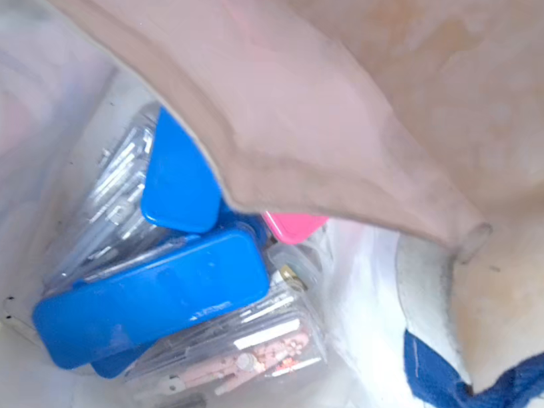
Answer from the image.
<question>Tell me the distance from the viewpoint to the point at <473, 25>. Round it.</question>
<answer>0.30 metres</answer>
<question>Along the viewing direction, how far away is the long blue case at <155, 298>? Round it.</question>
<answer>0.28 metres</answer>
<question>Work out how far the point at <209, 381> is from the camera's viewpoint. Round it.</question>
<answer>0.32 metres</answer>
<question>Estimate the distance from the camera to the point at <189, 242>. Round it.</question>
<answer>0.28 metres</answer>
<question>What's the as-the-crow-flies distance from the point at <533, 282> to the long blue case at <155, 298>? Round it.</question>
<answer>0.22 metres</answer>
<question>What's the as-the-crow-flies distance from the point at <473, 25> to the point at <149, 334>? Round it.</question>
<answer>0.28 metres</answer>
